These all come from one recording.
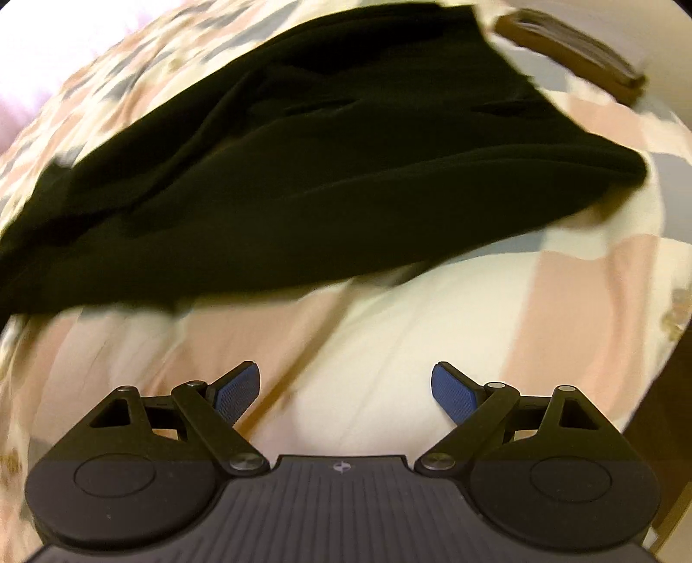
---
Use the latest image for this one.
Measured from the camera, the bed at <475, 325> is 6.7 in away.
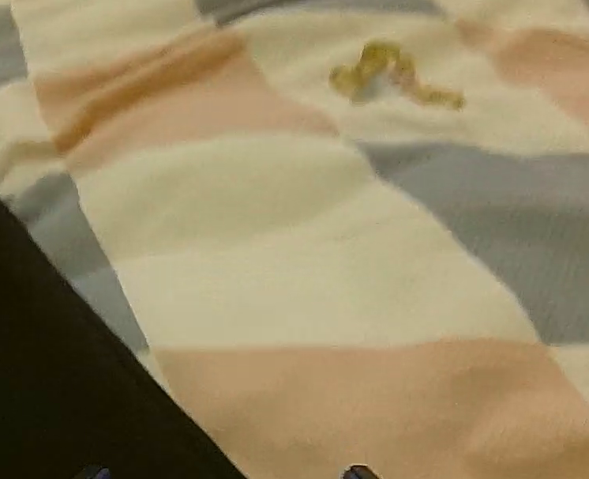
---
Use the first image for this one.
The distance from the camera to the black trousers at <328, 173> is 8.7 in.
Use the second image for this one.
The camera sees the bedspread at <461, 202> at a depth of 8.8 in.
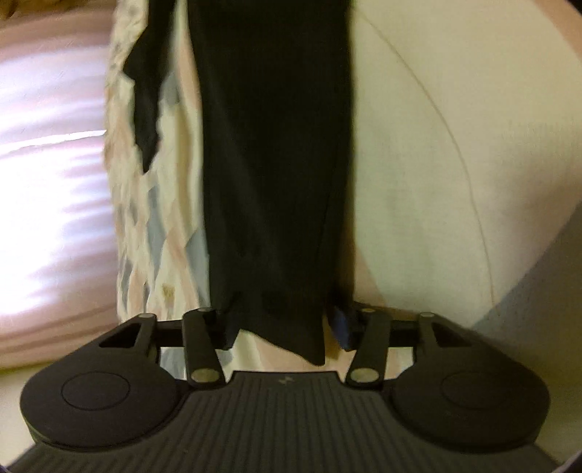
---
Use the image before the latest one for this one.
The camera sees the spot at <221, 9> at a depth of 13.9 in.
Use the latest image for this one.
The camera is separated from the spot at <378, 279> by 4.3 in.
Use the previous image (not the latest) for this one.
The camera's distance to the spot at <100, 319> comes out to 7.8 in.
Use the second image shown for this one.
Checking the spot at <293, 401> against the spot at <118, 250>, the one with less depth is the spot at <293, 401>.
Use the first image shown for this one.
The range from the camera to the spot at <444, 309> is 7.0 in.
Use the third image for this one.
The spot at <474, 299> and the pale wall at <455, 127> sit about 2.3 in from each other.
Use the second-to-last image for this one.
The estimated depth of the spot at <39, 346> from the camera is 7.5 in.
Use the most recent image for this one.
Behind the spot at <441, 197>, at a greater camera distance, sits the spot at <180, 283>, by 9.9 in.
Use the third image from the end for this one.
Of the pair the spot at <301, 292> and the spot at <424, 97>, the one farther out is the spot at <424, 97>.
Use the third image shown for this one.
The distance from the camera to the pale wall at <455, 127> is 2.8 in.
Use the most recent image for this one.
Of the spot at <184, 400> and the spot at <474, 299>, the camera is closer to the spot at <184, 400>.
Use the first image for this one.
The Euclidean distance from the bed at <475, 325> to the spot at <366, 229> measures 3.4 in.
